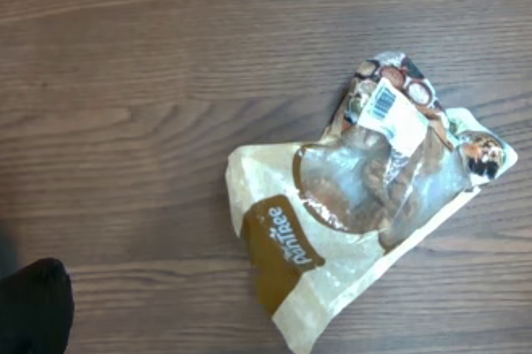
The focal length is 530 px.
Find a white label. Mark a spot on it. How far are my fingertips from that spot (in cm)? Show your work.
Where the fingertips would meet: pixel (335, 292), depth ≈ 9.5 cm
White label: pixel (390, 117), depth ≈ 37.8 cm
Forward = object depth - fingertip depth = 37.8 - 9.5 = 28.3 cm
Right of the fingertips ≈ 3.7 cm
Down from the fingertips ≈ -2.6 cm
Distance = √(forward² + right² + down²) = √(28.3² + 3.7² + (-2.6)²) = 28.7 cm
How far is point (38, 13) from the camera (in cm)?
43.9
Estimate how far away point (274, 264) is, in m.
0.37
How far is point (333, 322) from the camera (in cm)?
40.5
